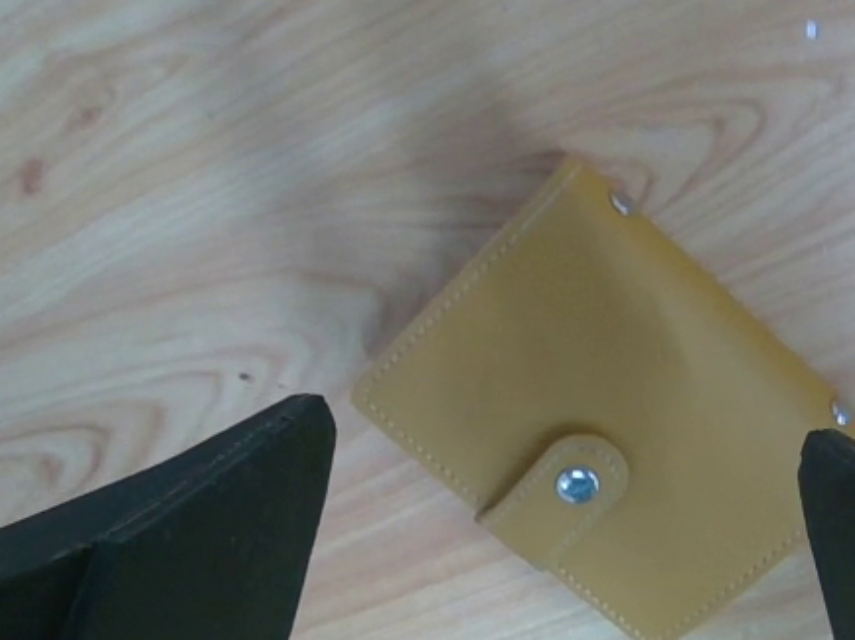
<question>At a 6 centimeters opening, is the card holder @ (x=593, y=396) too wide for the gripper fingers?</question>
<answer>yes</answer>
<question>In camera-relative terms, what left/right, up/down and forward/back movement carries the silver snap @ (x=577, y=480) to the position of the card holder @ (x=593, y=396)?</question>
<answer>right by 0.4 centimeters / up by 2.0 centimeters / back by 0.1 centimeters</answer>
